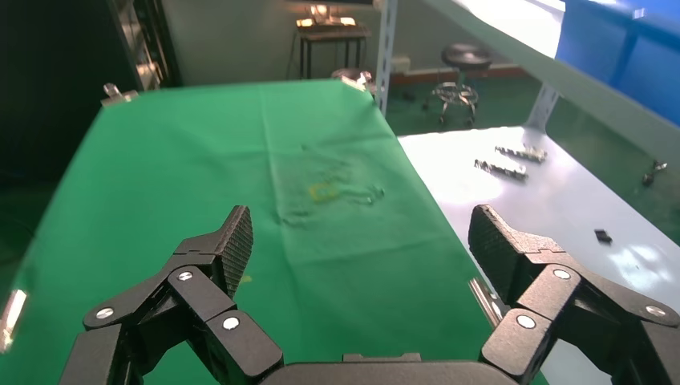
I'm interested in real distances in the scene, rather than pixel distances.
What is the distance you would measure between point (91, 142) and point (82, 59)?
116.1 centimetres

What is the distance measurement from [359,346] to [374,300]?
0.068m

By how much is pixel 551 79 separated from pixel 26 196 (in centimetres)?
233.7

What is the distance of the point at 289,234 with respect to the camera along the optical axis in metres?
0.546

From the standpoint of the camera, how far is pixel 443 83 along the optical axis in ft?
10.055

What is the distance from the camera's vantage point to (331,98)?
2.838 feet

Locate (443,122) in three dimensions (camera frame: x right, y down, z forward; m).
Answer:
(0.734, -0.540, 2.545)

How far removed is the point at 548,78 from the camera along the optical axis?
0.334 m

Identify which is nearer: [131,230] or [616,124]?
[616,124]

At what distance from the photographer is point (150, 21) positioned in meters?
1.994

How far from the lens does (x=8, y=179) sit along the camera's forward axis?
1.762 meters

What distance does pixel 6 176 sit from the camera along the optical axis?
5.745 ft

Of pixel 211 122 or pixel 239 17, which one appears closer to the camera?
pixel 211 122

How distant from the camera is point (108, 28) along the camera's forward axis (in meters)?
1.470

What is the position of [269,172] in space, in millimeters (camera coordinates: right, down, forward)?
(-134, -44, 650)

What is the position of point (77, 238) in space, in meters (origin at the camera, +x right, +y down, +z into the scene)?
(-0.392, 0.062, 0.512)

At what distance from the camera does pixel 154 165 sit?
64.3 cm

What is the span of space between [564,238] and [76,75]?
6.347ft

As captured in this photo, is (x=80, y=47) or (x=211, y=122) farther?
(x=80, y=47)

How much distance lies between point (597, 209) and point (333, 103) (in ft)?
2.047

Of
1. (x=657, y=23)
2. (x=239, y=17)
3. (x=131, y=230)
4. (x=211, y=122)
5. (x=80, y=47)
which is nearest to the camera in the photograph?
(x=657, y=23)

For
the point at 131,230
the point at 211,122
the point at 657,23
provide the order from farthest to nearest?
1. the point at 211,122
2. the point at 131,230
3. the point at 657,23

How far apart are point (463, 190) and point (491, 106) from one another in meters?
2.374
